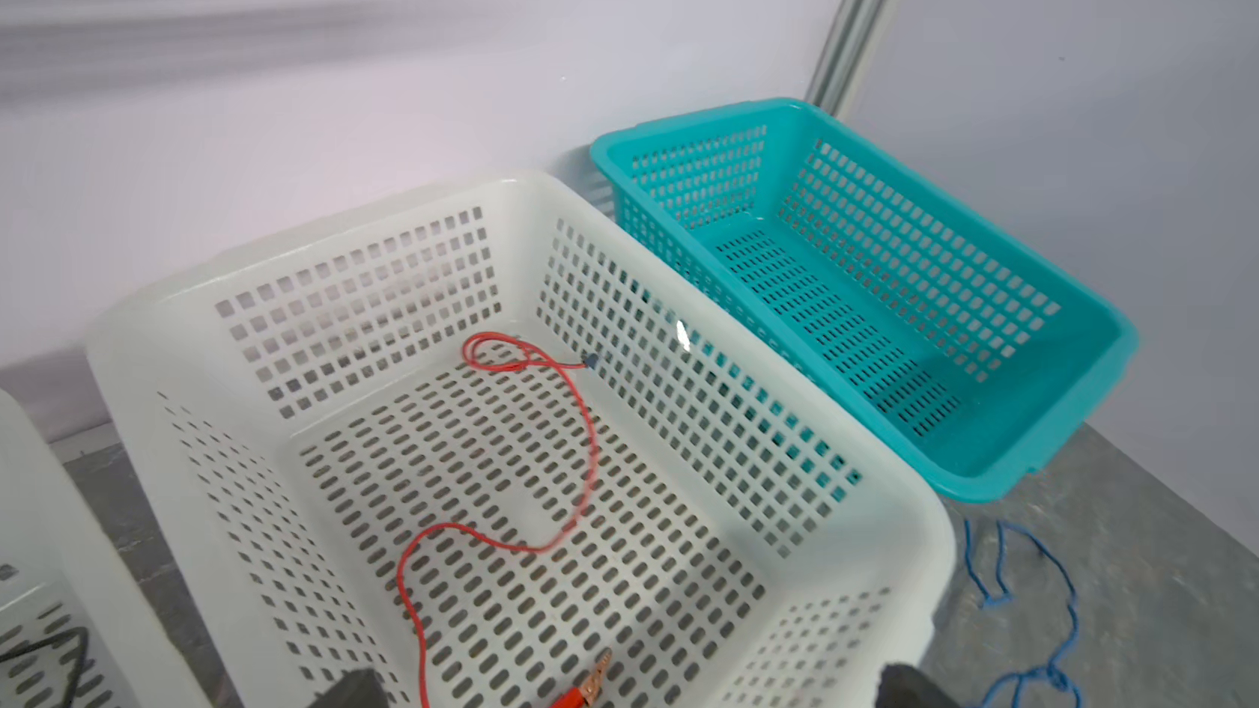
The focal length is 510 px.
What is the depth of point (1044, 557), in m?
0.362
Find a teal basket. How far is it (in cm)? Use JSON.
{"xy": [949, 336], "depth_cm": 44.4}
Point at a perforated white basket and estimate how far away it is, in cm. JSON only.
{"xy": [754, 563], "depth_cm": 31.8}
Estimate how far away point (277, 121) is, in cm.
29.0
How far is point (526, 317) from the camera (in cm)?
39.8
